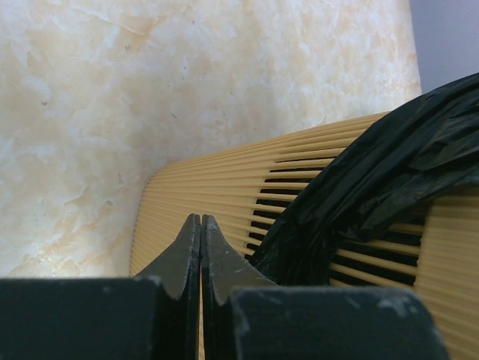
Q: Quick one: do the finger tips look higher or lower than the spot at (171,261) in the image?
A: higher
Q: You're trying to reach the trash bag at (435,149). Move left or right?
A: right
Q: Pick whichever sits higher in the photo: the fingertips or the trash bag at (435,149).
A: the trash bag at (435,149)
